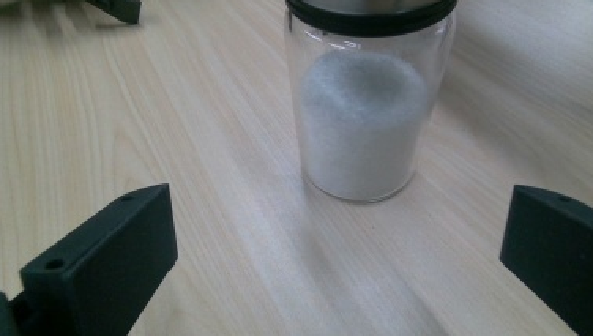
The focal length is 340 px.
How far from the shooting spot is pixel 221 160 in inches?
7.12

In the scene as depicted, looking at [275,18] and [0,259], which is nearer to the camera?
[0,259]

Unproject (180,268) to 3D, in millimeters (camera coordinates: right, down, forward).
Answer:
(-48, 42, 143)

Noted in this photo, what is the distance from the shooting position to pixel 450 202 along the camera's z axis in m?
0.155

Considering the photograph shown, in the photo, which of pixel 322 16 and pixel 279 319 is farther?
pixel 279 319

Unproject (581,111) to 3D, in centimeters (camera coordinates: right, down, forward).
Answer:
(16.1, -3.2, 18.7)

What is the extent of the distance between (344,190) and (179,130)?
0.104 meters

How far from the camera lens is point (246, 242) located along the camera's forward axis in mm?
149

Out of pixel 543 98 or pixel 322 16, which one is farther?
pixel 543 98

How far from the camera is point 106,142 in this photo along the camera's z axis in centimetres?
19.6

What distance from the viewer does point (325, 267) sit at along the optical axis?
0.457 ft

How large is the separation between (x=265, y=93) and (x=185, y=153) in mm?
62

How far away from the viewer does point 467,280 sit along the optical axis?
0.432 feet

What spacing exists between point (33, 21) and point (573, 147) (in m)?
0.399

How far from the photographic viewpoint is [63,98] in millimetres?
224

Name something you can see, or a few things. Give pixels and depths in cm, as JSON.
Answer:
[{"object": "jar", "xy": [365, 95], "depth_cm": 11.4}]

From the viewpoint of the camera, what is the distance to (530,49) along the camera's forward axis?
226 millimetres

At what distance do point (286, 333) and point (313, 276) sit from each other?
0.024 m
